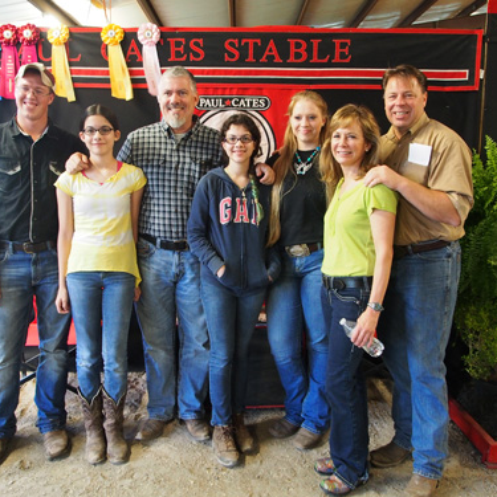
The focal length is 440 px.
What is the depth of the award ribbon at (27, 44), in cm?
311.3
